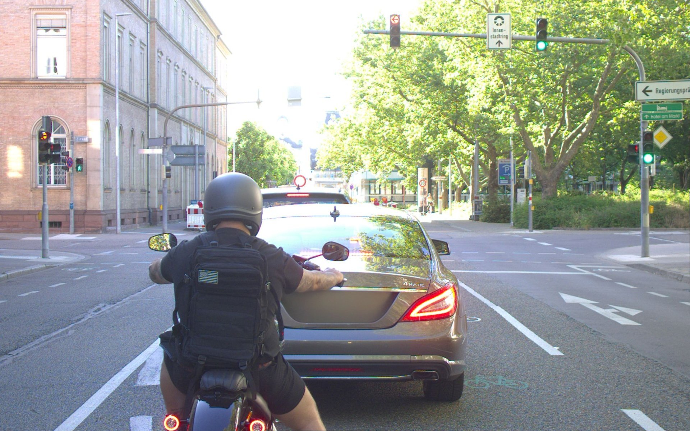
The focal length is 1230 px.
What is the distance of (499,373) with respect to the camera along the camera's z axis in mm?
10523

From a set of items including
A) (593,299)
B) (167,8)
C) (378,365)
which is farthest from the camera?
(167,8)

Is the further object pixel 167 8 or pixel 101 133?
pixel 167 8

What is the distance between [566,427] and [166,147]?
5369 cm

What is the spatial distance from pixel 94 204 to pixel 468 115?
27633mm

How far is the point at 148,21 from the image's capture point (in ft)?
188

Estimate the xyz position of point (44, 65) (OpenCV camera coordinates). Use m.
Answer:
(-11.72, -5.68, 48.34)

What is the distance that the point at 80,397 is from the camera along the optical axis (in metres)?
9.45

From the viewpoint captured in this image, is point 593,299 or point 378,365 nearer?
point 378,365

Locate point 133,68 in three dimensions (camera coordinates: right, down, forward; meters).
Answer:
(-9.14, -6.21, 53.85)

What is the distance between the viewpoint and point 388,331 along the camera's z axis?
792 centimetres

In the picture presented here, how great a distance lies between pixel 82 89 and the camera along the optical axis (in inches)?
1902

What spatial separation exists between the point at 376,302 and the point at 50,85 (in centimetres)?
4228

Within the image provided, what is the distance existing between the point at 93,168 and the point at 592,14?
68.4ft

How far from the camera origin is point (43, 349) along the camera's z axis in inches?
498

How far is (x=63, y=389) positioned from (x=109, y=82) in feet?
130

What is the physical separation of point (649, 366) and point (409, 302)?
4.01 meters

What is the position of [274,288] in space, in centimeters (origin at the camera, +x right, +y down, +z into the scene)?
(-28, 31, 502)

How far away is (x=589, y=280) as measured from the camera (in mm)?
23058

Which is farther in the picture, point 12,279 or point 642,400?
point 12,279

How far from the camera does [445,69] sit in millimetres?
70044

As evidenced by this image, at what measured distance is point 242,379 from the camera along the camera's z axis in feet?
16.3

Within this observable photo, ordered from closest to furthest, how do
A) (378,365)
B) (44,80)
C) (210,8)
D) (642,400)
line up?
(378,365) → (642,400) → (44,80) → (210,8)
